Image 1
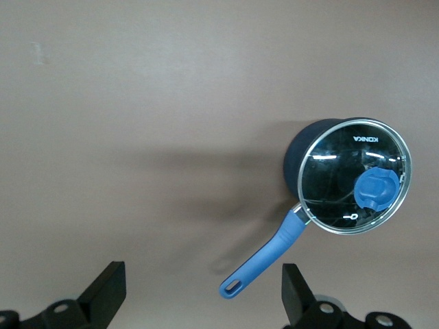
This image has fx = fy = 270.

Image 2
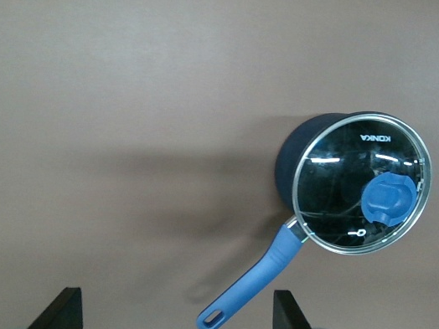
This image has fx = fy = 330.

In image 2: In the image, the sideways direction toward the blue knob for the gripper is right.
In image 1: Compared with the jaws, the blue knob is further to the right in the image.
